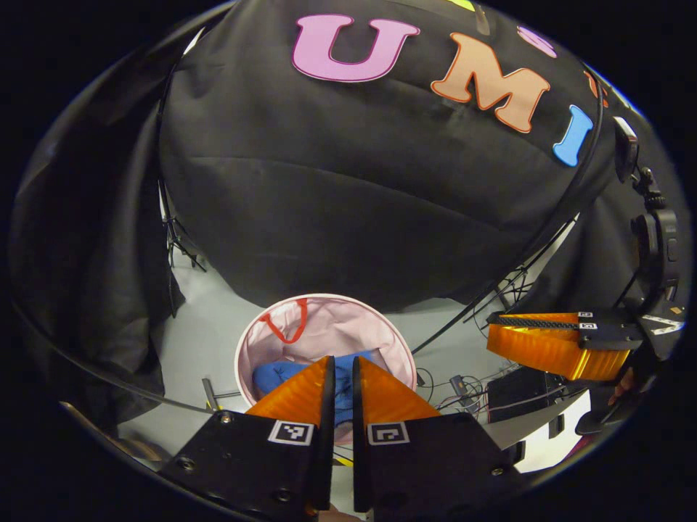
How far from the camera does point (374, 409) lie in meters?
0.09

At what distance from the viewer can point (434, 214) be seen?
567 millimetres

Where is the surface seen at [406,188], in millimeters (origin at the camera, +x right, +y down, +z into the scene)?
(138, -194, 512)

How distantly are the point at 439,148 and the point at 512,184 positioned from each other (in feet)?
0.80

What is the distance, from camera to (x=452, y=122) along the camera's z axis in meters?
0.42

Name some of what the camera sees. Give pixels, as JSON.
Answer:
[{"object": "round pink laundry hamper", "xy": [383, 340]}, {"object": "dark box", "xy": [522, 380]}]

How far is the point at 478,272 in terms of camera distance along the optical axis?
77.2 centimetres

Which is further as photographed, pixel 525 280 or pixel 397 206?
pixel 525 280

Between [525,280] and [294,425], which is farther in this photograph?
[525,280]

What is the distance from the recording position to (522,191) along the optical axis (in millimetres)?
498

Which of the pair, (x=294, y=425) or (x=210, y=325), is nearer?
(x=294, y=425)

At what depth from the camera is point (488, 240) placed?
64.1 cm

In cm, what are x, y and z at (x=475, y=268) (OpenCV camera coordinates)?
(45.9, 2.9, 74.9)

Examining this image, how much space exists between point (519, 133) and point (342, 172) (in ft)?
1.66

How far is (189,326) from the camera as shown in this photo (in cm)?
53.2

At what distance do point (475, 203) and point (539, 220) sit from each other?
273mm

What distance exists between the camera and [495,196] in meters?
0.52

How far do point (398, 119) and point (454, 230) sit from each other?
1.232 ft
